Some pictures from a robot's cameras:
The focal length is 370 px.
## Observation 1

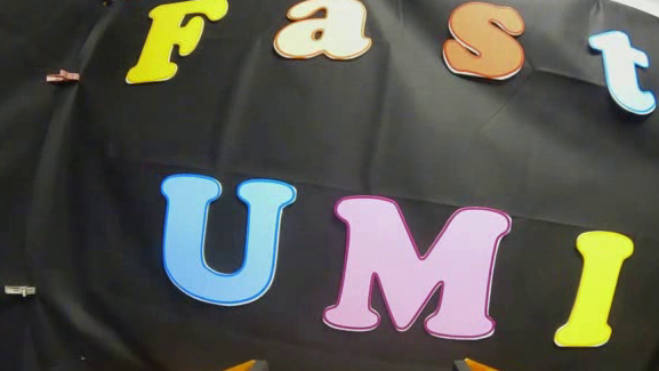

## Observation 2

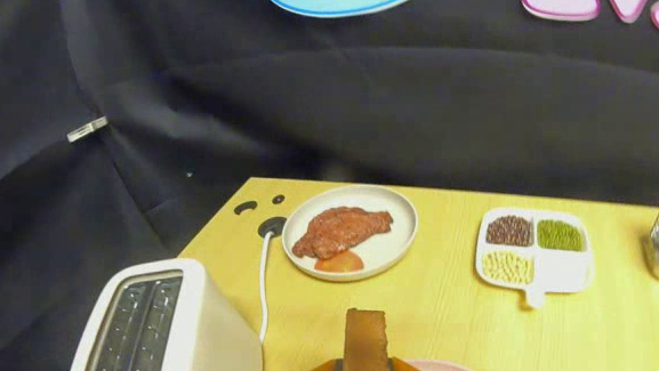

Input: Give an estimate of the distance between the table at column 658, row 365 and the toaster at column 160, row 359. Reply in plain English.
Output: roughly 48.3 cm
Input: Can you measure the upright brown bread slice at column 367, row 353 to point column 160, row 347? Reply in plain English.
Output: I'd say 19.6 cm.
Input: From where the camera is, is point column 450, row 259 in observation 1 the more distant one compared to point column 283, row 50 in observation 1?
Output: No.
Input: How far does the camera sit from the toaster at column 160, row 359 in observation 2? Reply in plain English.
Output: It's 22.9 cm away.
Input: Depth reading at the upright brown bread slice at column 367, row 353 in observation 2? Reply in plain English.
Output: About 12.5 cm from the camera.
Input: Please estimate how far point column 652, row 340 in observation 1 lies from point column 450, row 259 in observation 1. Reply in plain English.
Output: Just about 57.0 cm.
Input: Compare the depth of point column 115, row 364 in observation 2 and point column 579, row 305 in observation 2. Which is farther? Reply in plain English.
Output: I think point column 579, row 305 in observation 2.
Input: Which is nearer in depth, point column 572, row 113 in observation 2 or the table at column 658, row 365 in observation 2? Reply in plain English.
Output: Closer: the table at column 658, row 365 in observation 2
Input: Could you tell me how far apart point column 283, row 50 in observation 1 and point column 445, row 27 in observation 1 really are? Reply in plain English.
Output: About 37.2 cm.
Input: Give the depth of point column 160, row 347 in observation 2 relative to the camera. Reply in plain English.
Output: Around 23.8 cm.
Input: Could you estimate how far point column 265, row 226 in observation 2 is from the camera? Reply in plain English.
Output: Around 61.1 cm.
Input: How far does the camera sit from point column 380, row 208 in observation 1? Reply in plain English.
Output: Its depth is about 70.5 cm.
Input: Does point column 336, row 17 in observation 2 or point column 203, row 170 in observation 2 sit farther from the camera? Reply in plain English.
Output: Point column 203, row 170 in observation 2 is further.
